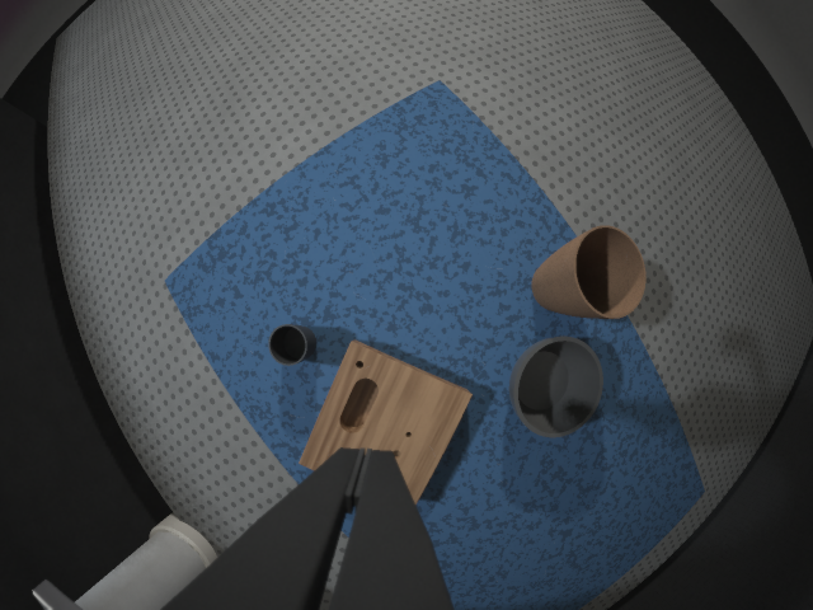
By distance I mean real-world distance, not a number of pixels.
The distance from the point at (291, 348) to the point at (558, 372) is 233 millimetres.
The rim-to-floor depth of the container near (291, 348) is 30 millimetres.
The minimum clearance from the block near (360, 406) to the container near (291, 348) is 27 millimetres.
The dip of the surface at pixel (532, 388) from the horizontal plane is 0°.
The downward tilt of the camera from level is 86°.
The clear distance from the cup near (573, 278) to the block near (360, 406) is 94 millimetres.
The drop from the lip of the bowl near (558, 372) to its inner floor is 36 millimetres.
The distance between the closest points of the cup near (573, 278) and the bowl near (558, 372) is 16 millimetres.
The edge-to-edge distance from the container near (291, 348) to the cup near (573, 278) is 185 millimetres.
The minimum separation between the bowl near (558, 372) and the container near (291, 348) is 157 millimetres.
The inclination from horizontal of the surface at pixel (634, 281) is 89°.
